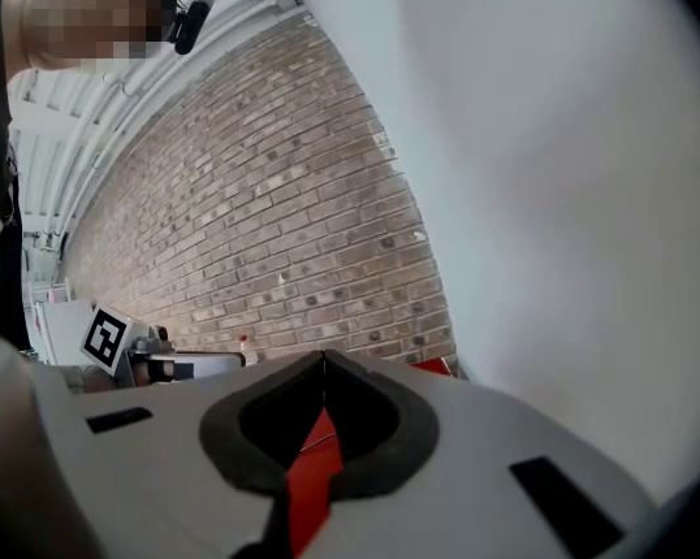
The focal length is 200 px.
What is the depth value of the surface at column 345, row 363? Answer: Roughly 9.8 cm
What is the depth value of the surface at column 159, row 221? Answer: Roughly 74.3 cm
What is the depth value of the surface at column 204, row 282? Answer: Roughly 74.6 cm
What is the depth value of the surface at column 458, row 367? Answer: Roughly 65.9 cm
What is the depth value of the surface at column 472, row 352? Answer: Roughly 51.4 cm
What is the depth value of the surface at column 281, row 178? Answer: Roughly 64.2 cm
